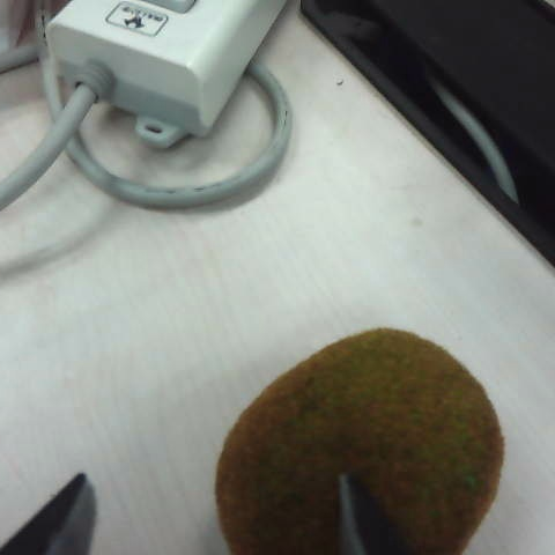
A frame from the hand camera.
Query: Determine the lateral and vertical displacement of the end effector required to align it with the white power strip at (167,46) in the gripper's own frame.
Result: You'd go 2.6cm left and 5.5cm up.
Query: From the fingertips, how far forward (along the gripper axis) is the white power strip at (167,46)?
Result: Roughly 12.3cm.
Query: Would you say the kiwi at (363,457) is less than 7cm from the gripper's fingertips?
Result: yes
